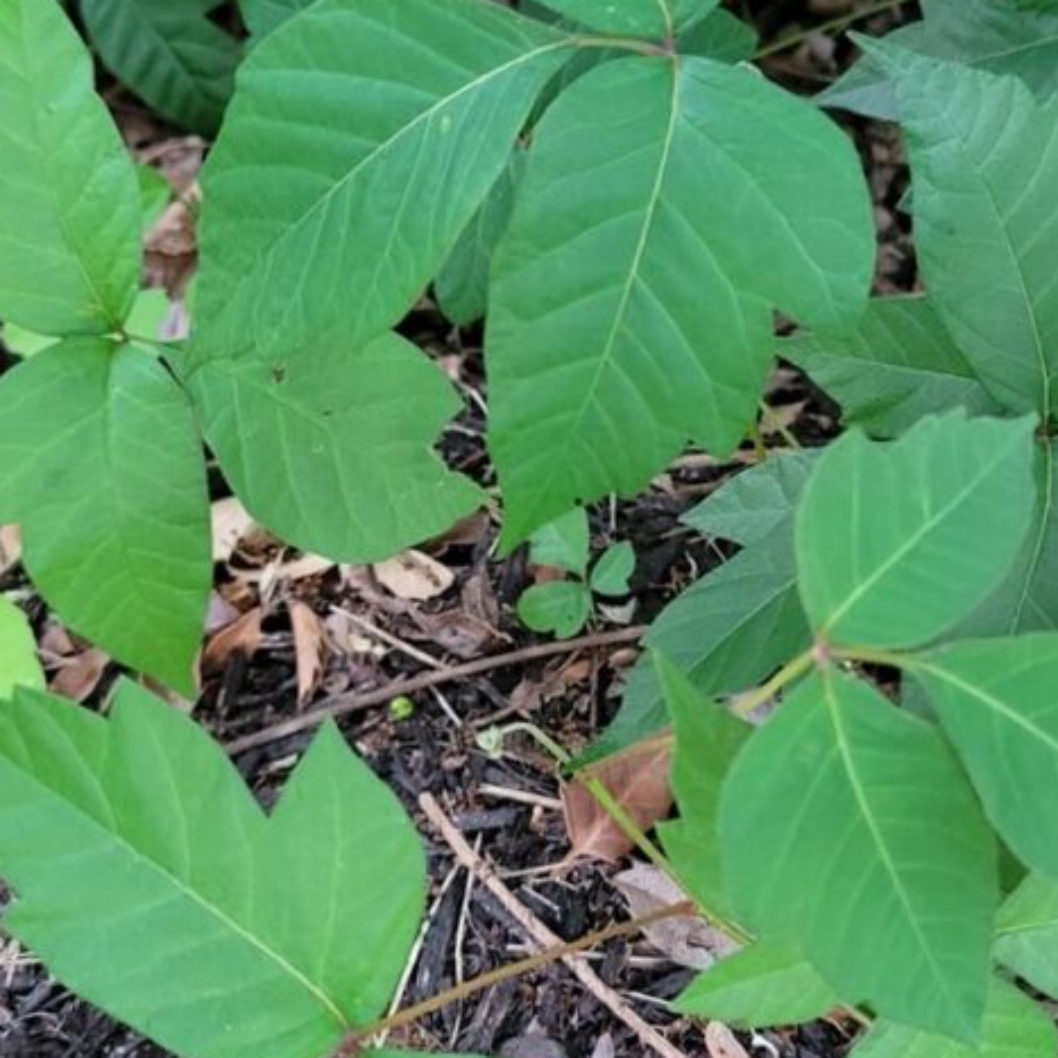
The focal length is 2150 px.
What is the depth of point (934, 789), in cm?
30.9
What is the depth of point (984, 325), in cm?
37.5
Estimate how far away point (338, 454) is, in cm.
40.1
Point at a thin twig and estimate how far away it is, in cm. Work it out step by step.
Pixel: (427, 680)
Edge pixels: (223, 746), (644, 624)
Apparent size = √((644 − 223)² + (746 − 624)²) = 438 px
True size ≈ 9.4 cm
Depth = focal length × true size ÷ apparent size = 2150 × 9.4 ÷ 438 = 46.1 cm
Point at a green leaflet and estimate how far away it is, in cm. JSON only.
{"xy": [180, 871], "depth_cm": 32.5}
